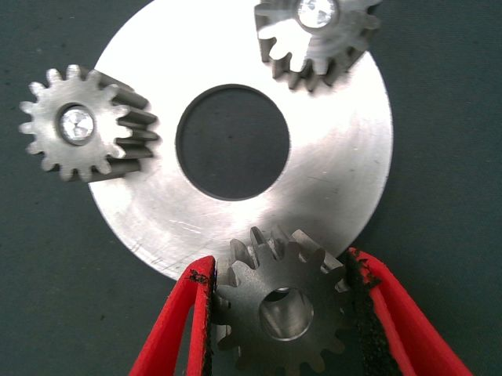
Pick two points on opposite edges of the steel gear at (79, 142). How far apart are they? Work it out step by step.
Actual span ~ 4.0 cm
Opposite edges: (62, 177), (111, 78)
Apparent span = sqrt((111 - 62)**2 + (177 - 78)**2) = 110 px
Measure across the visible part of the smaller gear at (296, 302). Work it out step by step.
Actual span ~ 3.7 cm
Opposite edges: (215, 296), (344, 306)
Apparent span = sqrt((344 - 215)**2 + (306 - 296)**2) = 129 px
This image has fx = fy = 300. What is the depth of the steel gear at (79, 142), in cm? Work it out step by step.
Depth = focal length * actual span / apparent span = 300 * 4.0 / 110 = 10.9 cm
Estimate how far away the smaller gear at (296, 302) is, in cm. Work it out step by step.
Depth = focal length * actual span / apparent span = 300 * 3.7 / 129 = 8.6 cm
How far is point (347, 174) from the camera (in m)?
0.131
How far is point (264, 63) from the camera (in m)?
0.127
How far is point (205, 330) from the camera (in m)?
0.070
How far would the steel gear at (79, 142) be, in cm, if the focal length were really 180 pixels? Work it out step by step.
Depth = focal length * actual span / apparent span = 180 * 4.0 / 110 = 6.5 cm
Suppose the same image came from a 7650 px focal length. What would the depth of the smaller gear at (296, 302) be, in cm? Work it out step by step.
Depth = focal length * actual span / apparent span = 7650 * 3.7 / 129 = 219.4 cm
